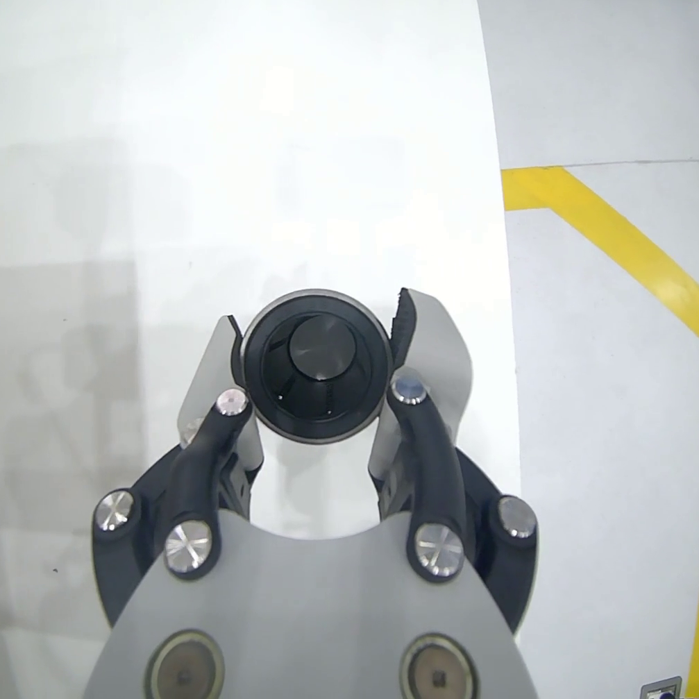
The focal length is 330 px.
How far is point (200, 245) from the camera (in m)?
0.176
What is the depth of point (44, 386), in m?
0.183
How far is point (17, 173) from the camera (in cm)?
18.2
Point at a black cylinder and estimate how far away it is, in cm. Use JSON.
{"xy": [314, 374], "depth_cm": 10.3}
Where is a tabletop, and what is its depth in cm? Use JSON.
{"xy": [241, 139], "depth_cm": 17.4}
